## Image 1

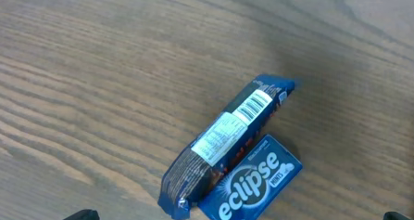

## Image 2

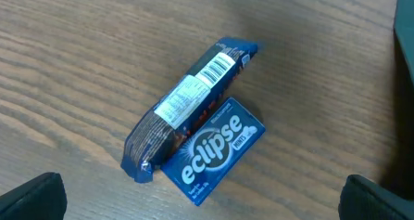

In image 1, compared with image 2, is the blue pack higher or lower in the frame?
lower
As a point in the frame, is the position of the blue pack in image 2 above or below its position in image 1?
above
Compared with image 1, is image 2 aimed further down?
yes
